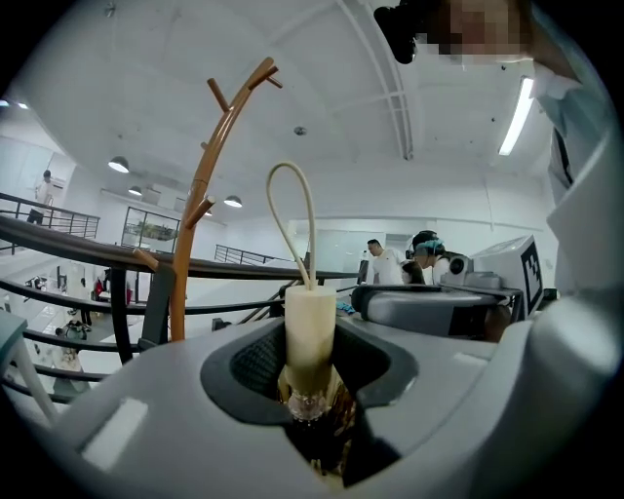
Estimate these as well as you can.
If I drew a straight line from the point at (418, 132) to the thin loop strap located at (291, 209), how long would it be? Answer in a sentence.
The distance of the point at (418, 132) from the thin loop strap located at (291, 209) is about 3.36 meters.

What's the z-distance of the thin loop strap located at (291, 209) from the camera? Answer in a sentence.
The camera sees the thin loop strap located at (291, 209) at a depth of 3.99 meters.

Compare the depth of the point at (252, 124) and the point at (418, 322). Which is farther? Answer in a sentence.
Of the point at (252, 124) and the point at (418, 322), the more distant from the viewpoint is the point at (252, 124).

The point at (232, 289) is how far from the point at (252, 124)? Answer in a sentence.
Going straight from the point at (252, 124) to the point at (232, 289) covers 3.25 meters.

